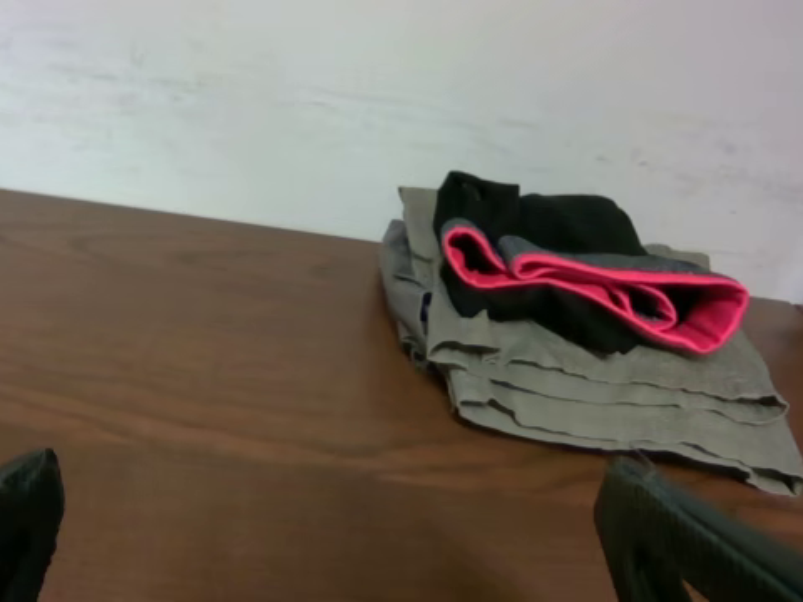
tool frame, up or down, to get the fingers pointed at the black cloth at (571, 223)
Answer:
Shift down.
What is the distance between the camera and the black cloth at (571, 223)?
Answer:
It's roughly 45.2 centimetres from the lens.
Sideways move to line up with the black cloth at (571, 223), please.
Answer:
About 19.9 centimetres to the right, I think.
